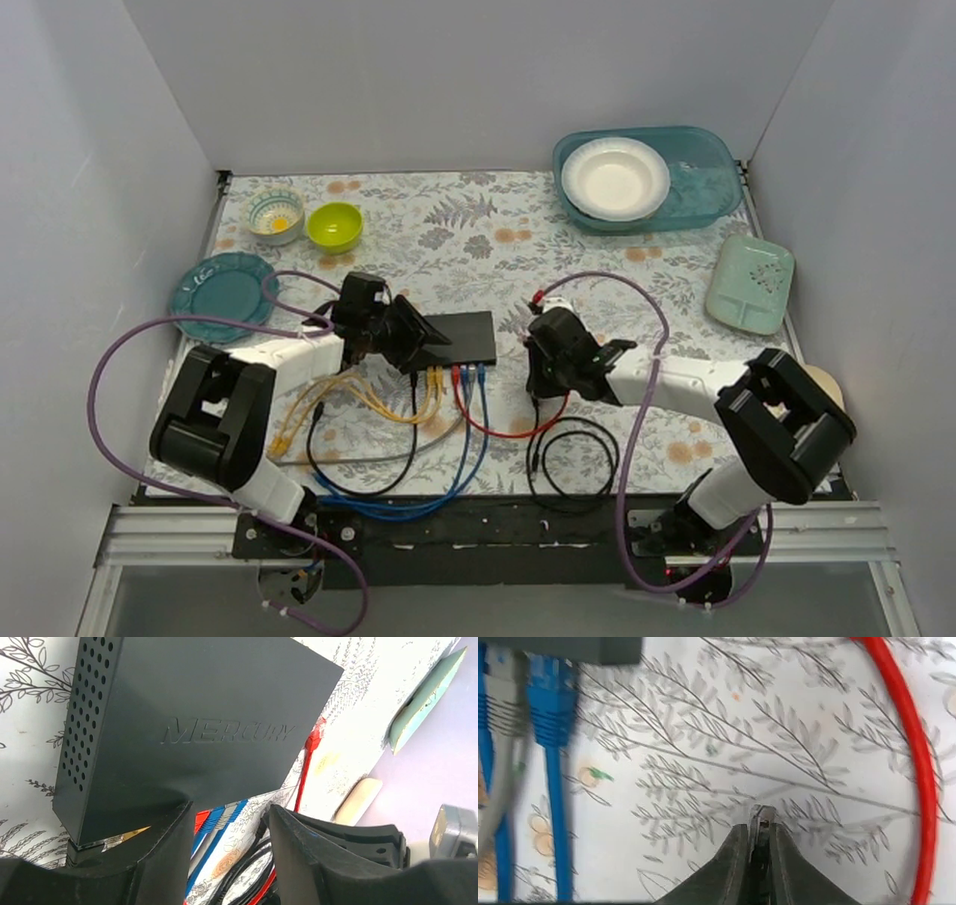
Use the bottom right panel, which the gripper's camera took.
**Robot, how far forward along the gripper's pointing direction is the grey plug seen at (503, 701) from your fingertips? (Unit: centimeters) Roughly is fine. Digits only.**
3

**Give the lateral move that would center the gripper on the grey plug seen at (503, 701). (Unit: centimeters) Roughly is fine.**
left by 9

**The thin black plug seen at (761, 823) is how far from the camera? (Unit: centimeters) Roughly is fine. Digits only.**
15

